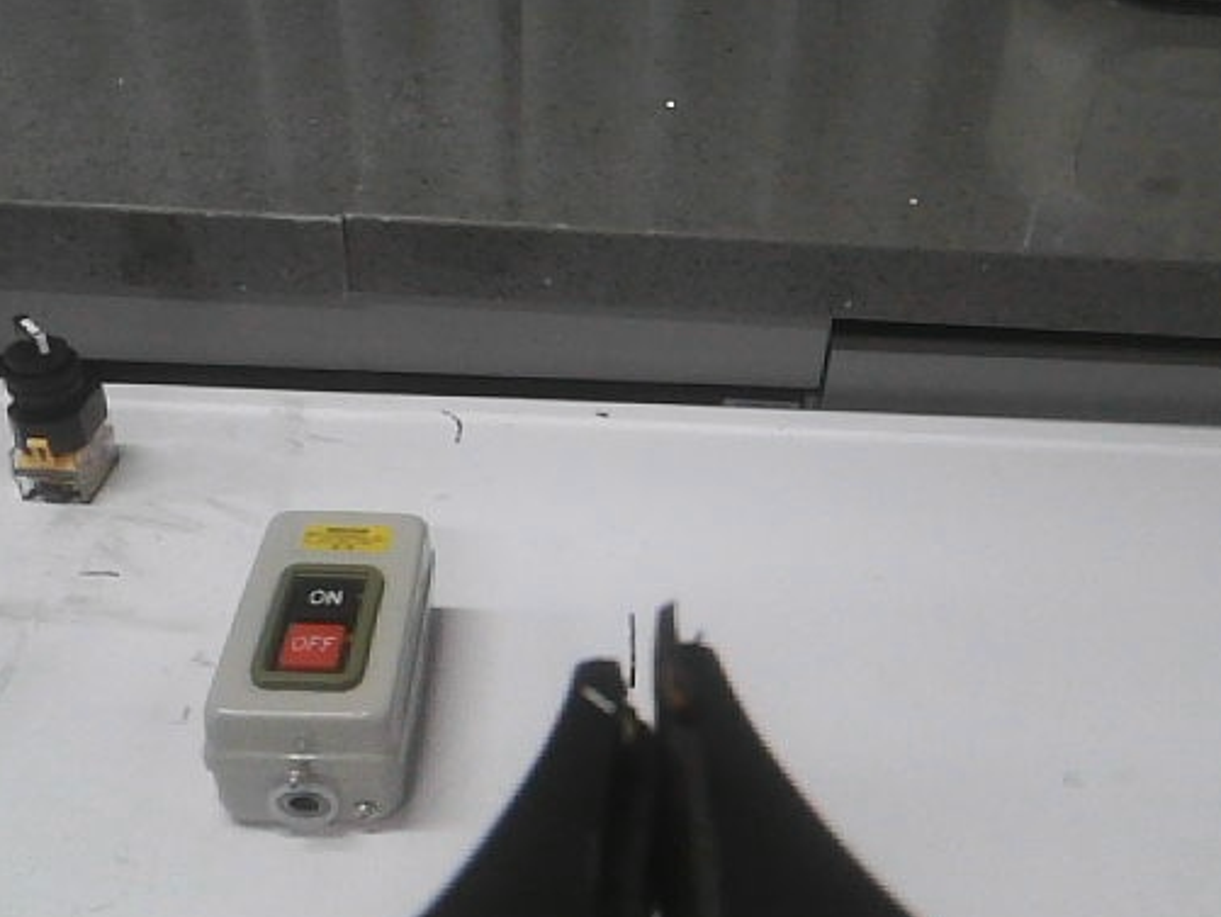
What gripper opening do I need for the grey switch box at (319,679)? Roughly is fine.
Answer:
0.06 m
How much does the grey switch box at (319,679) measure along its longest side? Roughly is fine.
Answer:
0.11 m
